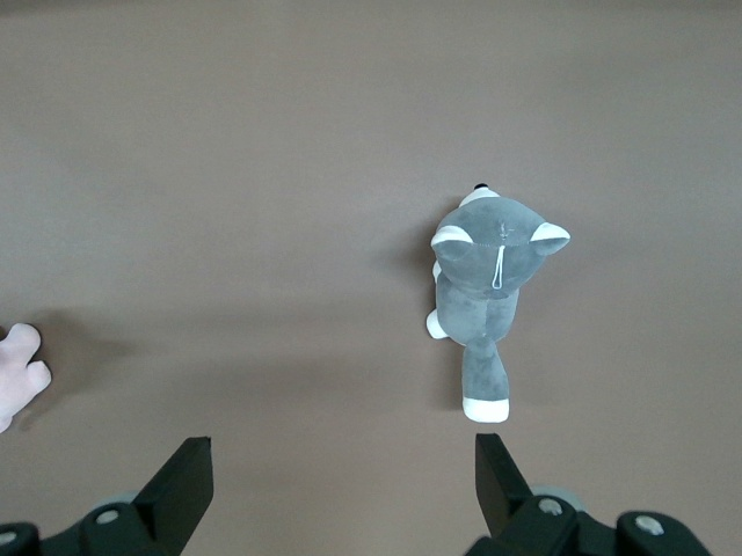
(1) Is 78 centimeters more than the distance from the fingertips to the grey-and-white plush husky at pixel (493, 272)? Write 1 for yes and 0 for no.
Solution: 1
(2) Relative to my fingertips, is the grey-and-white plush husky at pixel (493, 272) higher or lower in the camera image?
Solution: higher
